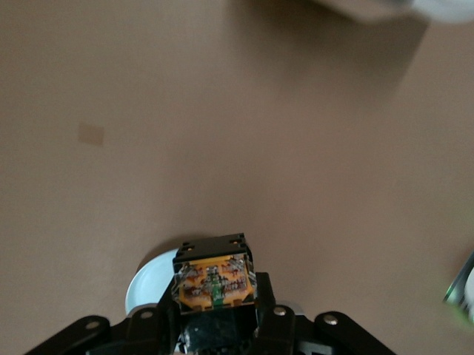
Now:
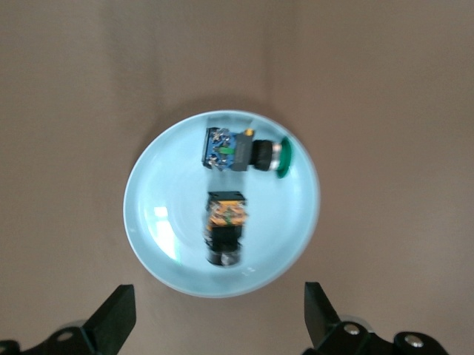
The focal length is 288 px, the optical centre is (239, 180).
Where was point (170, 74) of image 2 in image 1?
[188, 218]
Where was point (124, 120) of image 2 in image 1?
[151, 233]
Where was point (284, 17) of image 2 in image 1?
[267, 209]
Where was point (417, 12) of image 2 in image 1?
[350, 230]
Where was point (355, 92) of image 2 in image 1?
[296, 260]
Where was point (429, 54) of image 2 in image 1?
[351, 253]
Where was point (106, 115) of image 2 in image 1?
[142, 228]
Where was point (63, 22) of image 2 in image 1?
[141, 176]
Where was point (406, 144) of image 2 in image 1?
[318, 298]
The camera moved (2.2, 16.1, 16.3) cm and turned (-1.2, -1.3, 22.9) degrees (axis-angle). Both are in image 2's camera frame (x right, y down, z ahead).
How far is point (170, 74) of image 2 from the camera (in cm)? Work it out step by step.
In image 1: (188, 218)
Lens distortion: small
With the camera's turn undone = (188, 218) rotated by (1.2, 1.3, -22.9) degrees = (212, 227)
Disparity in y = 227 - 74 = 153 px
Pixels from centre = 227 - 180 = 47 px
Depth = (focal length * move down - pixels from centre * move ahead) / disparity = (288 * 16.1 - 47 * 16.3) / 153 = (4636.8 - 766.1) / 153 = 3870.7 / 153 = 25.3 cm
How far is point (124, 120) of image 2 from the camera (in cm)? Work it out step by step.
In image 1: (151, 233)
Lens distortion: small
With the camera's turn undone = (151, 233) rotated by (1.2, 1.3, -22.9) degrees = (184, 255)
Disparity in y = 255 - 120 = 135 px
Pixels from centre = 255 - 180 = 75 px
Depth = (focal length * move down - pixels from centre * move ahead) / disparity = (288 * 16.1 - 75 * 16.3) / 135 = (4636.8 - 1222.5) / 135 = 3414.3 / 135 = 25.3 cm
